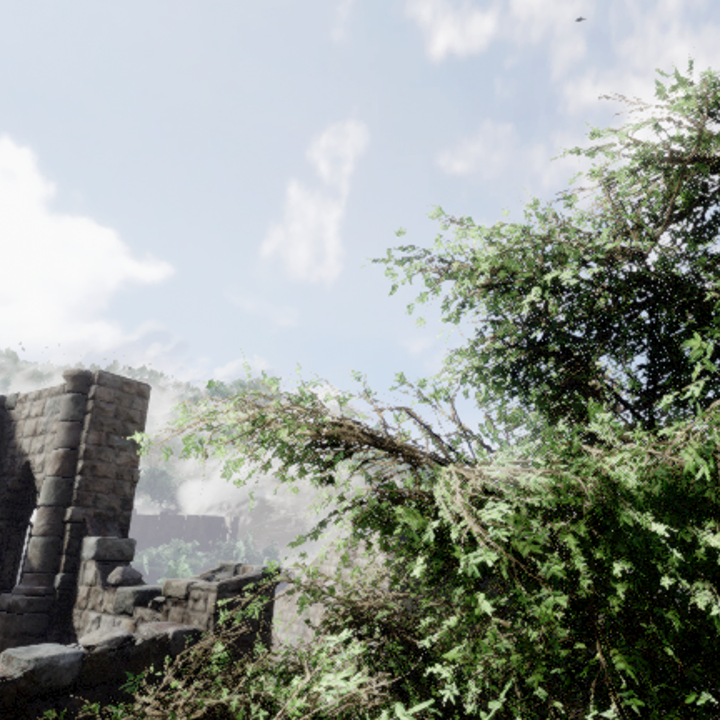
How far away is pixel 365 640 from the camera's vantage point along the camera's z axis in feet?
15.4

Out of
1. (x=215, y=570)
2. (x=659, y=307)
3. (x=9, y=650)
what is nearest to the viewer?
(x=659, y=307)

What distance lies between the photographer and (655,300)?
12.7 ft

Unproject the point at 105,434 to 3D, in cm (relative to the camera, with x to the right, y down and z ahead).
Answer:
(-559, 172, 1238)

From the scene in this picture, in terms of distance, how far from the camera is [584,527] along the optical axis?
7.82 ft

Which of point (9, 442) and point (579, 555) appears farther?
point (9, 442)

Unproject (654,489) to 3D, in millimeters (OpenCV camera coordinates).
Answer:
(1501, 658, 2527)

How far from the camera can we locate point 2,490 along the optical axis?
14.0 metres

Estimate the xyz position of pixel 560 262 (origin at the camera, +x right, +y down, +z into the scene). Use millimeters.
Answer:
(1213, -575, 3173)

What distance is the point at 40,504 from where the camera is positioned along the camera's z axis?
459 inches

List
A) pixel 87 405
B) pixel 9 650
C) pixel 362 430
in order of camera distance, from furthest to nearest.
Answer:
1. pixel 87 405
2. pixel 9 650
3. pixel 362 430

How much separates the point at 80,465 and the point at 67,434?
0.80m

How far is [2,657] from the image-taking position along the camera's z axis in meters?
6.93

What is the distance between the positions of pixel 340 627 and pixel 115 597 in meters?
7.15

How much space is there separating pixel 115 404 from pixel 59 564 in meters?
3.55

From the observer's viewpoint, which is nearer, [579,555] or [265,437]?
[579,555]

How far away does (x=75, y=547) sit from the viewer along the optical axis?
1142 centimetres

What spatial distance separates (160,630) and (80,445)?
542 cm

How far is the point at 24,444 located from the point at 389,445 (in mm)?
14073

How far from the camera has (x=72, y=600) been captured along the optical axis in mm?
11015

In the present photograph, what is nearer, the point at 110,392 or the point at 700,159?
the point at 700,159

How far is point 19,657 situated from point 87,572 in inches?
176

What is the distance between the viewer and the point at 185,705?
476 centimetres
